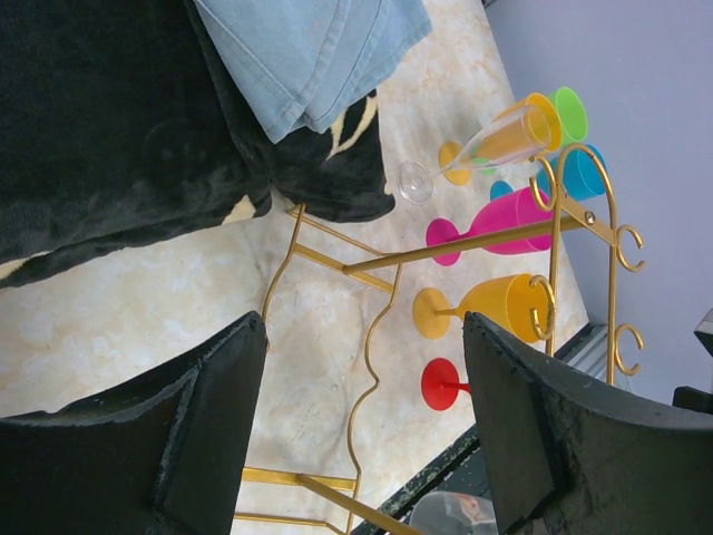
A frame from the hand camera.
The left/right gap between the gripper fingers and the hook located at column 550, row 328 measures 10 cm to the right.
